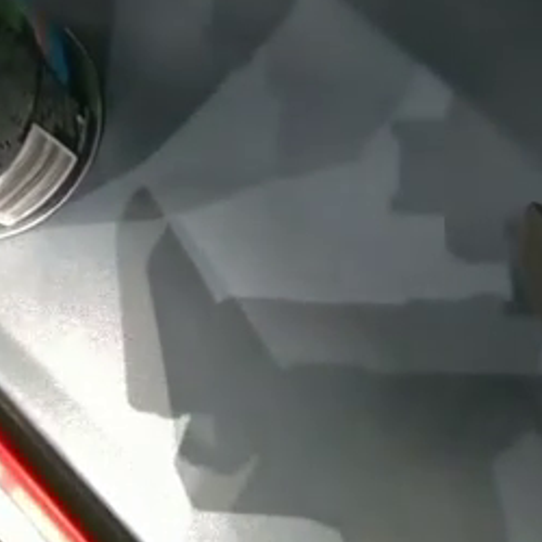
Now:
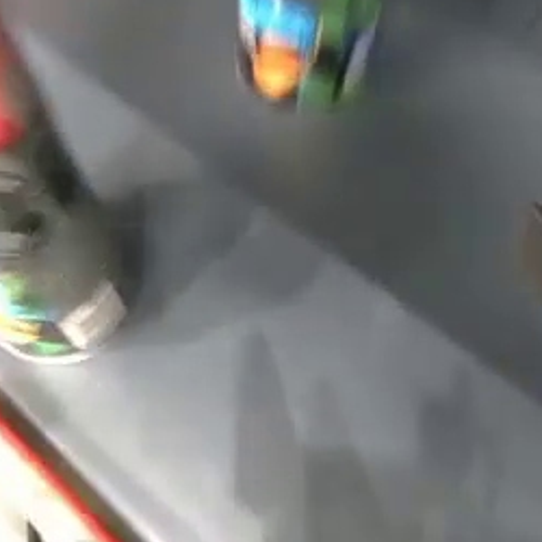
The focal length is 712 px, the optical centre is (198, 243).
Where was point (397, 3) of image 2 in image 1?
out of view
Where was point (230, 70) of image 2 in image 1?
out of view
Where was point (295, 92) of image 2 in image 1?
out of view
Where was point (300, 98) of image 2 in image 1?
out of view
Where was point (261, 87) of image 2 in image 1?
out of view
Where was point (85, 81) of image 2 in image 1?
out of view
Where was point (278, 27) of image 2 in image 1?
out of view
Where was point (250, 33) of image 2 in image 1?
out of view
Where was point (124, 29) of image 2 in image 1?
out of view
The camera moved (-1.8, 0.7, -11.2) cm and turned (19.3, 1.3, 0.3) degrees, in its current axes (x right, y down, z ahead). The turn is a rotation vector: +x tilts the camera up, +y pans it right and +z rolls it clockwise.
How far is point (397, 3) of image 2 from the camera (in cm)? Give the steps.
Same point in image 1: out of view, so can't triangulate
Depth ≈ 39.6 cm
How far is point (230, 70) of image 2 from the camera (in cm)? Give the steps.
Same point in image 1: out of view, so can't triangulate
Depth ≈ 39.0 cm
